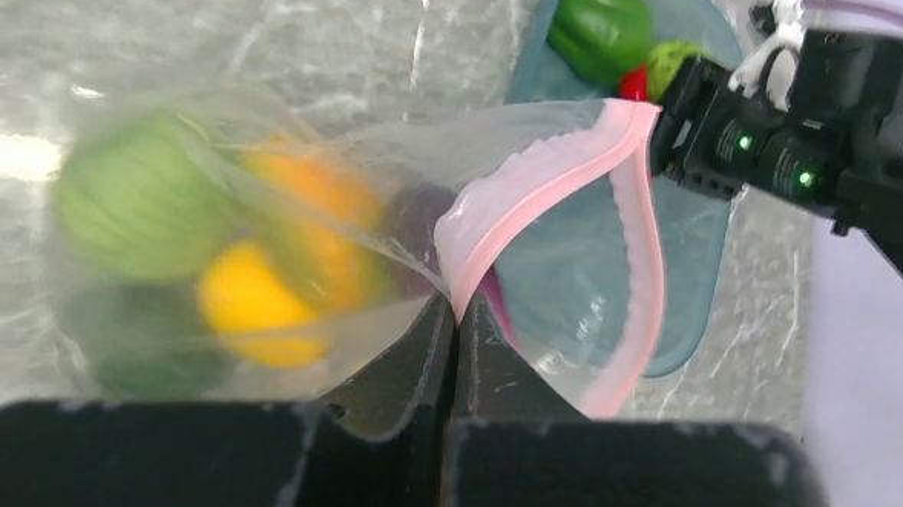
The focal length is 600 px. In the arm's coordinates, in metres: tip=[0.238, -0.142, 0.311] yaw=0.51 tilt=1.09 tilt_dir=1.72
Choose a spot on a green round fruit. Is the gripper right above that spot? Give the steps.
Green round fruit: pixel (134, 235)
Going straight down, the gripper lands at: (226, 290)
Error right in the image ≈ -0.058 m
Error up in the image ≈ 0.030 m
Image right, in the arm's axes = (cos(yaw), sin(yaw)) = (cos(0.51), sin(0.51)) = (0.873, 0.488)
Image up, in the arm's axes = (-sin(yaw), cos(yaw)) = (-0.488, 0.873)
Move = error right × image right + error up × image up = -0.058 × (0.873, 0.488) + 0.030 × (-0.488, 0.873) = (-0.065, -0.002) m
Target = tip + move = (0.238, -0.142) + (-0.065, -0.002) = (0.173, -0.144) m
Length of the move = √((-0.065)² + (-0.002)²) = 0.065 m
Lined up (within 0.02 m)? 0.065 ≥ 0.02, so no
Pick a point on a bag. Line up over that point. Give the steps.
Bag: pixel (209, 186)
Going straight down, the gripper lands at: (226, 290)
Error right in the image ≈ -0.022 m
Error up in the image ≈ 0.061 m
Image right, in the arm's axes = (cos(yaw), sin(yaw)) = (cos(0.51), sin(0.51)) = (0.873, 0.488)
Image up, in the arm's axes = (-sin(yaw), cos(yaw)) = (-0.488, 0.873)
Move = error right × image right + error up × image up = -0.022 × (0.873, 0.488) + 0.061 × (-0.488, 0.873) = (-0.049, 0.043) m
Target = tip + move = (0.238, -0.142) + (-0.049, 0.043) = (0.189, -0.099) m
Length of the move = √((-0.049)² + 0.043²) = 0.065 m
Lined up already (within 0.02 m)? 0.065 ≥ 0.02, so no
